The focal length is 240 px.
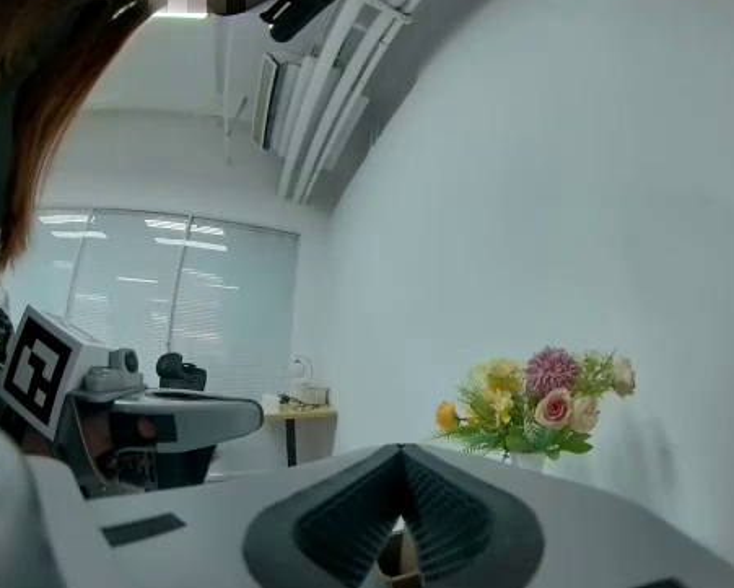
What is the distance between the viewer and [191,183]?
214.5 centimetres

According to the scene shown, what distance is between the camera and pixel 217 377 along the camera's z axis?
1.88 metres

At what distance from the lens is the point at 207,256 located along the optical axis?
6.895 feet

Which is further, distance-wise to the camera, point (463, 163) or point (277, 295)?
point (277, 295)

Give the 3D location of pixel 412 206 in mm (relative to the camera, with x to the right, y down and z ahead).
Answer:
(195, -394, 1055)

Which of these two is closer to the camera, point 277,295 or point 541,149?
point 541,149

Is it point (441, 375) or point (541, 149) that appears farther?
point (441, 375)

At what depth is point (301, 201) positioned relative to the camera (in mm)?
2552

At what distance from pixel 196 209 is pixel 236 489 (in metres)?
2.76

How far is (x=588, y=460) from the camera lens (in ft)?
0.94

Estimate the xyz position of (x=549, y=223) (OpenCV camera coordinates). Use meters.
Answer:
(0.405, -0.169, 0.457)

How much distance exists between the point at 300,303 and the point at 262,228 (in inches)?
32.74

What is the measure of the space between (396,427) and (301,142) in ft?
6.88

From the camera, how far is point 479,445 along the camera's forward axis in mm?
282

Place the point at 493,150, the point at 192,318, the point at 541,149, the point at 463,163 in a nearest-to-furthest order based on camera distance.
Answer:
the point at 541,149, the point at 493,150, the point at 463,163, the point at 192,318

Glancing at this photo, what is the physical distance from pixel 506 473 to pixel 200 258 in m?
2.57

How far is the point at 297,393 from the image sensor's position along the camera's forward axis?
179.5 centimetres

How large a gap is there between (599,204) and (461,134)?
0.62 m

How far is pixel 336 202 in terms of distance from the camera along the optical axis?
2.67 meters

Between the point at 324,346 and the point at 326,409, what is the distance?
22.14 inches

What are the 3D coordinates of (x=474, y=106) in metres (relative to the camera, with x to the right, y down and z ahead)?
(0.367, -0.702, 0.740)

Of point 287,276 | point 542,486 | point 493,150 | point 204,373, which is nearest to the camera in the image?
point 542,486

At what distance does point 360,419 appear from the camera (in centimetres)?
127.2
